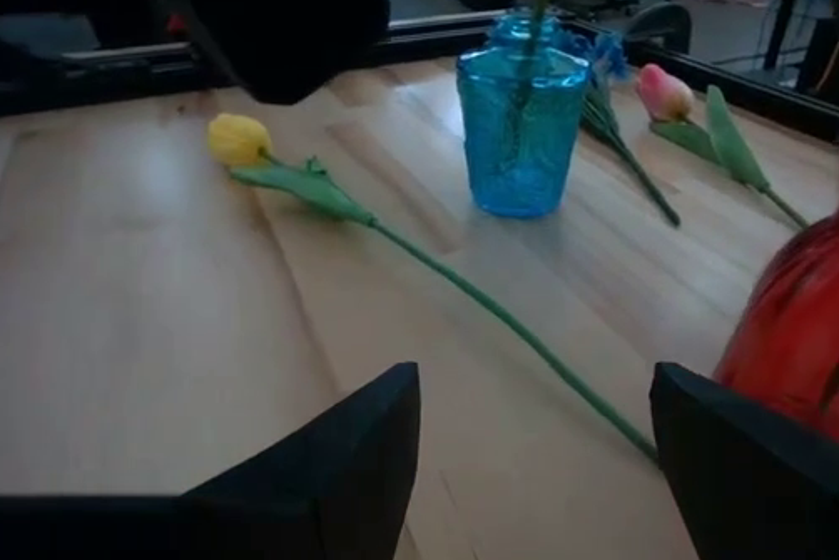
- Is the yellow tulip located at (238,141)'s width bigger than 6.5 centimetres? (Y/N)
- N
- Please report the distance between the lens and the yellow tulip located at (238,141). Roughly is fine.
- about 33 centimetres
